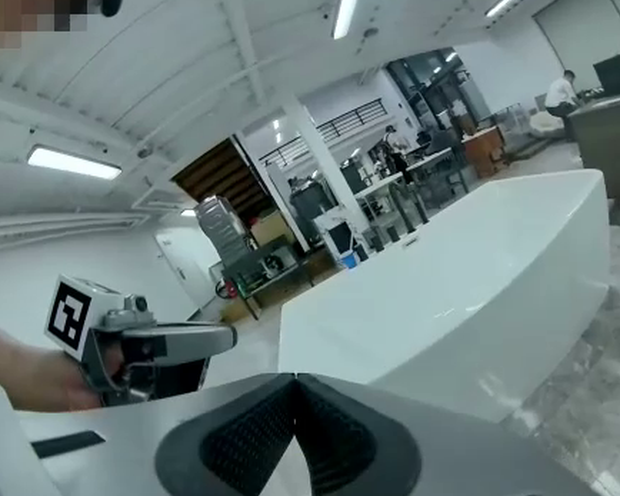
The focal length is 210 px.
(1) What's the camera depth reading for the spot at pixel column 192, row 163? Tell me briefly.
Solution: I'd say 3.53m.
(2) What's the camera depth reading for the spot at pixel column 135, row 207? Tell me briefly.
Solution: I'd say 3.10m.
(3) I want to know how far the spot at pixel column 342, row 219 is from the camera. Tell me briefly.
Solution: Estimated at 2.85m.
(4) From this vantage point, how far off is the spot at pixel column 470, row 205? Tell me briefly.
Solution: Its depth is about 1.02m.
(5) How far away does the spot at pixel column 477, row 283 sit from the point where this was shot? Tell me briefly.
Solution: I'd say 0.49m.
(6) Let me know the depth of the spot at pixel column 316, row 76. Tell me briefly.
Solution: Roughly 3.07m.
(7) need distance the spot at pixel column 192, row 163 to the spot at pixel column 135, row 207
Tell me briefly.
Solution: Roughly 1.28m in a straight line.
